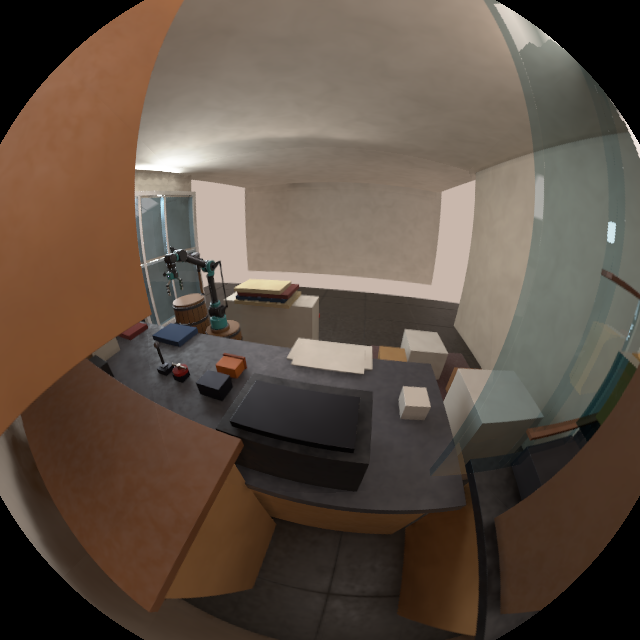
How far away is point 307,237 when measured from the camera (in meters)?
6.702

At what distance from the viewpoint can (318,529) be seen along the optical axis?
3.331ft

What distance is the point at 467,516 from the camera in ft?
1.558

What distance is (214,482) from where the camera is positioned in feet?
1.412

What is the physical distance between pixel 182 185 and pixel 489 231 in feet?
18.939

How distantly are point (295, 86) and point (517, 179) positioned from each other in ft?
8.909

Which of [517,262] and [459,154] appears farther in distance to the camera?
[459,154]

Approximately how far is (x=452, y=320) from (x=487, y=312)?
1511 millimetres

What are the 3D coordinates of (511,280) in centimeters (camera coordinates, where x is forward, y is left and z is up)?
(200.5, -241.9, 49.9)

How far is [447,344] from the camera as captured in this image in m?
3.224

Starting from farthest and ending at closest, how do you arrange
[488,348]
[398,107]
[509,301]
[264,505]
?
1. [488,348]
2. [509,301]
3. [398,107]
4. [264,505]

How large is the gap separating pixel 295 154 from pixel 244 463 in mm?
4212

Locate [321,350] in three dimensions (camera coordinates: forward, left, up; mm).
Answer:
(1478, -10, -206)

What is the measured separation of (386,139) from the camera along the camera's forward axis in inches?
85.66

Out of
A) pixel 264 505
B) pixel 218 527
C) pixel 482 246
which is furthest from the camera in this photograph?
pixel 482 246

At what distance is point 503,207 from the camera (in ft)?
6.546

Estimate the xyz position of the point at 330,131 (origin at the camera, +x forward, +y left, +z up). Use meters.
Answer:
(2.091, -0.135, 2.416)

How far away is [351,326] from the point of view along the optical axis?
3.774 m

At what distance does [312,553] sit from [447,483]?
104.7 cm

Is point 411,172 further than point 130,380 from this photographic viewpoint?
Yes

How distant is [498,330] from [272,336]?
3.046 m

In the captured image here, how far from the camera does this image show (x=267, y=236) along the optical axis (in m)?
6.929

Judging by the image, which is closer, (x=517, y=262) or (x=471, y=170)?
(x=517, y=262)
